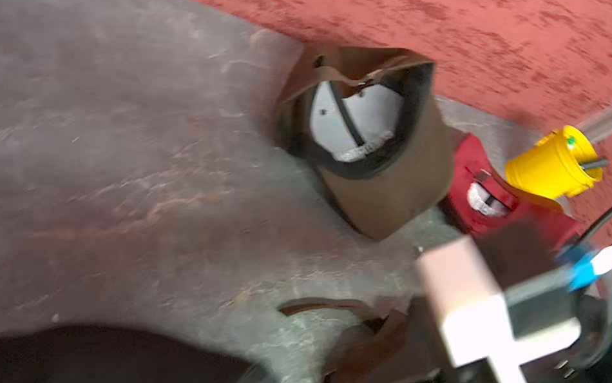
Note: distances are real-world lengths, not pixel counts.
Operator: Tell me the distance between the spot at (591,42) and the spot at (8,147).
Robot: The distance from the spot at (591,42) to the spot at (8,147) is 79.4cm.
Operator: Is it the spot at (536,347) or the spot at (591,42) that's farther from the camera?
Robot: Of the spot at (536,347) and the spot at (591,42), the more distant from the viewpoint is the spot at (591,42).
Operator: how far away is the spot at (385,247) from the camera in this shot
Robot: The camera sees the spot at (385,247) at a depth of 55.2cm.
